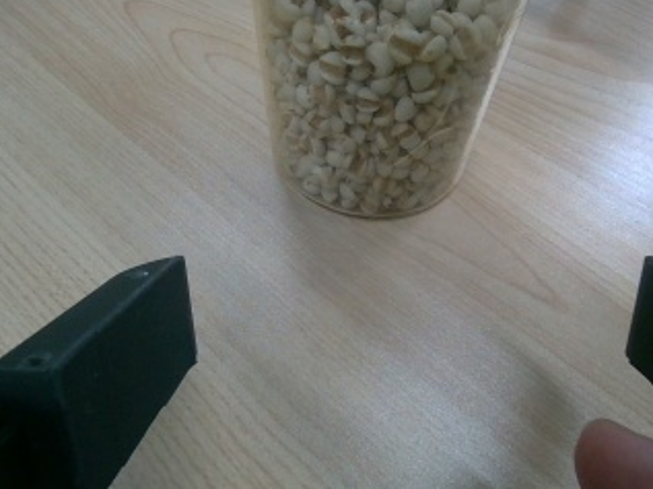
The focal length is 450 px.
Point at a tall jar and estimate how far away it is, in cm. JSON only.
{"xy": [380, 62], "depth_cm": 10.2}
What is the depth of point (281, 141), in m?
0.14
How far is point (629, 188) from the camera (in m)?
0.16
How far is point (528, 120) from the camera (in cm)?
18.1
